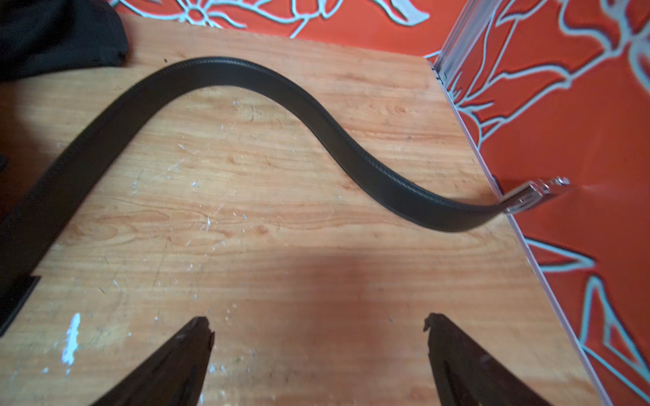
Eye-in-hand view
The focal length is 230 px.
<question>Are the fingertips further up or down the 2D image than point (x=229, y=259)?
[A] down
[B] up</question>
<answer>A</answer>
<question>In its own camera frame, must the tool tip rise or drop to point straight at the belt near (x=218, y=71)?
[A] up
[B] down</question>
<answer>A</answer>
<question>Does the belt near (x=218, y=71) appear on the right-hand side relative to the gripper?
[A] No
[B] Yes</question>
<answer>A</answer>
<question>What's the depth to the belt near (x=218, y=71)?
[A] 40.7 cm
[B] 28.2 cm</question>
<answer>B</answer>
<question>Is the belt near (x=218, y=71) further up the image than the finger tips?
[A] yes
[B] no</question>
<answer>A</answer>
